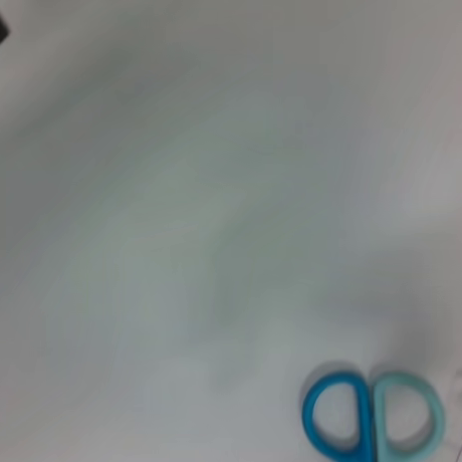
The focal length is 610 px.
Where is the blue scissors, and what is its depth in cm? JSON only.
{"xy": [374, 457], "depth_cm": 23.8}
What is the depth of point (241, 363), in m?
0.258
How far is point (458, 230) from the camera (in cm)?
24.1
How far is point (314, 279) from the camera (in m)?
0.253
